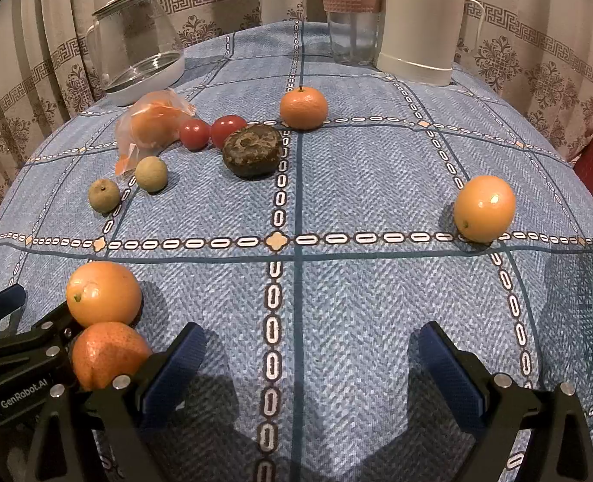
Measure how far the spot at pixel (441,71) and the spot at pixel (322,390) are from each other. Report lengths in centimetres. roughly 41.4 cm
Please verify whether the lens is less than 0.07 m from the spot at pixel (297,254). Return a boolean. false
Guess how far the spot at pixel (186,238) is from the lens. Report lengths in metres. roughly 0.149 m
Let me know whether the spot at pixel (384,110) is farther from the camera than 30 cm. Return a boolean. false
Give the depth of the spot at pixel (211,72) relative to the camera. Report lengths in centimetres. roughly 33.8 cm
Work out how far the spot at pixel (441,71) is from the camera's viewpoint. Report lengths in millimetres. roughly 286 mm
